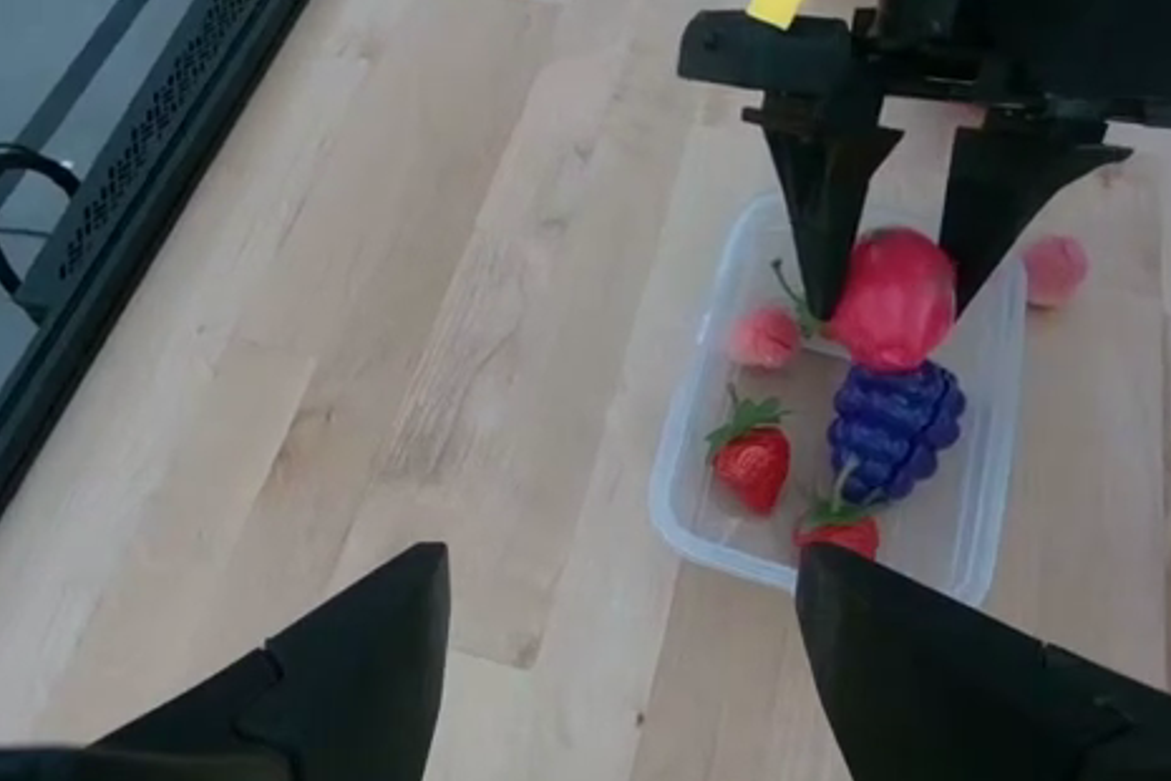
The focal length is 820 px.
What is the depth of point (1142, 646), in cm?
31.4
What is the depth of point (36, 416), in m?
0.377
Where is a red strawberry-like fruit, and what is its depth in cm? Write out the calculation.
Position in the image: (746, 444)
Opposite edges: (734, 491), (770, 400)
Apparent size = sqrt((770 - 734)^2 + (491 - 400)^2) = 98 px
True size ≈ 4.1 cm
Depth = focal length * true size / apparent size = 820 * 4.1 / 98 = 34.3 cm
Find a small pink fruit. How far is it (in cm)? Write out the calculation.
Position in the image: (764, 338)
Opposite edges: (733, 329), (799, 346)
Apparent size = sqrt((799 - 733)^2 + (346 - 329)^2) = 68 px
True size ≈ 3.1 cm
Depth = focal length * true size / apparent size = 820 * 3.1 / 68 = 37.4 cm
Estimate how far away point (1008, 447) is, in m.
0.299
